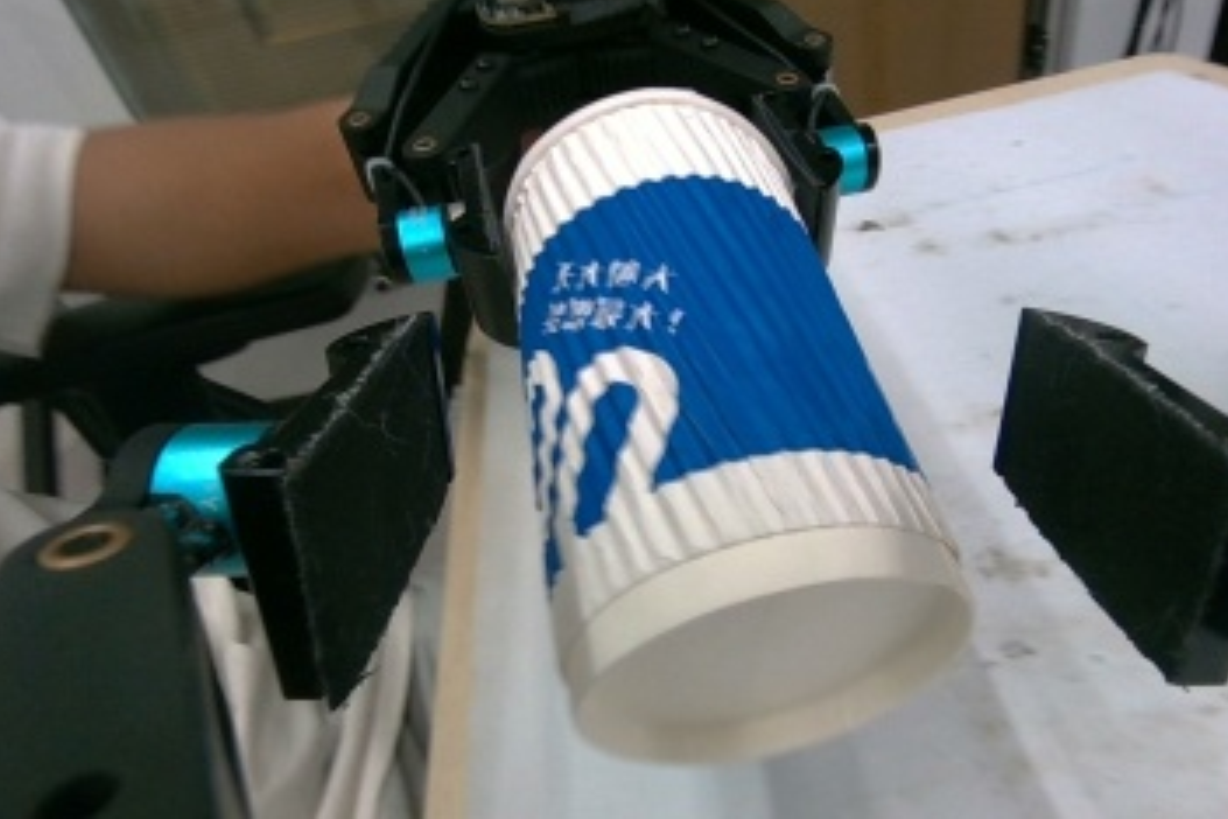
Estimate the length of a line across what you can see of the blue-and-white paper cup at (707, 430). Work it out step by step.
Real span ≈ 11.4 cm
Opposite edges: (613, 100), (797, 746)
Apparent span = sqrt((797 - 613)^2 + (746 - 100)^2) = 672 px
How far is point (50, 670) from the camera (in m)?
0.052
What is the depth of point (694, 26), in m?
0.198
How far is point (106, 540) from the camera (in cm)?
6.4
